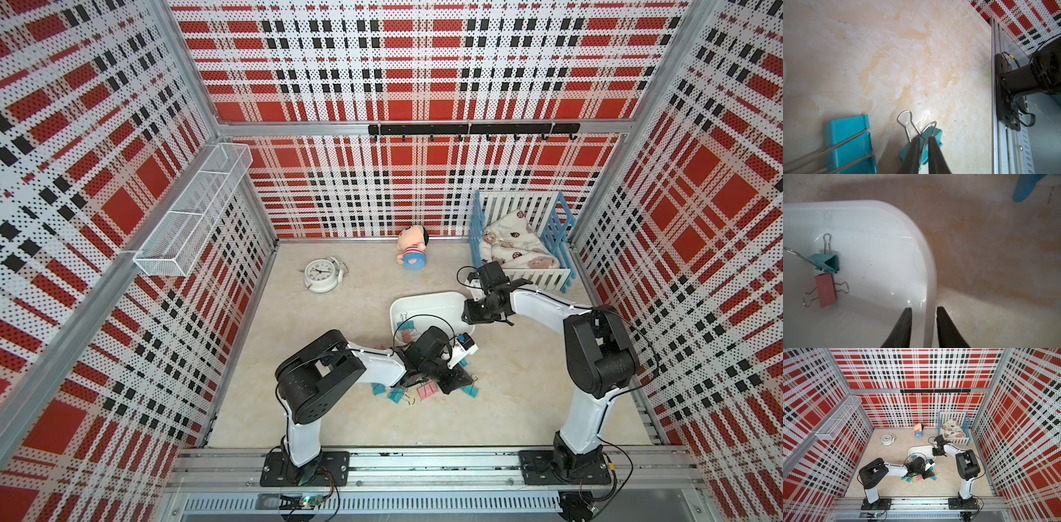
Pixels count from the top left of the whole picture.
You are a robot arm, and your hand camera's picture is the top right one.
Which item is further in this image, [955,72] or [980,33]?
[980,33]

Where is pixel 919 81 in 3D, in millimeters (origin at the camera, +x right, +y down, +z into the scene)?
(-3, -7, 149)

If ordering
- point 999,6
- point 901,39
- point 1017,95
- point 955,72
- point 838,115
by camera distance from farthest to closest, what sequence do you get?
point 999,6 > point 1017,95 > point 955,72 > point 901,39 > point 838,115

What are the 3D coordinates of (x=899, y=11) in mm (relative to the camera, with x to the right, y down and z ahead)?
(-39, -125, 175)

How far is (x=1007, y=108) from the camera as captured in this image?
0.730 feet

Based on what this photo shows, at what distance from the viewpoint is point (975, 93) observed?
0.669ft

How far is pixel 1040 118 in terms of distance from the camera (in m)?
0.311

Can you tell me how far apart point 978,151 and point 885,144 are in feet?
0.485

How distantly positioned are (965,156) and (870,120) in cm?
14.0

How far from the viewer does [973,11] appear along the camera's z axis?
1.103 ft

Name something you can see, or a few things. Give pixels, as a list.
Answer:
- small teal clip [934,134]

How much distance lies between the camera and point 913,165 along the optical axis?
0.211ft

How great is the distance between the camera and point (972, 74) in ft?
0.720

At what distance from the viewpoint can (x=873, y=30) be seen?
0.457 feet

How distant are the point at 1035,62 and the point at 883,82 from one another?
28.5cm

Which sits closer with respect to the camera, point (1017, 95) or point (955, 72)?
point (955, 72)

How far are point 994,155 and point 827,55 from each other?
0.278m

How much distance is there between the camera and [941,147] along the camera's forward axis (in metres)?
0.134
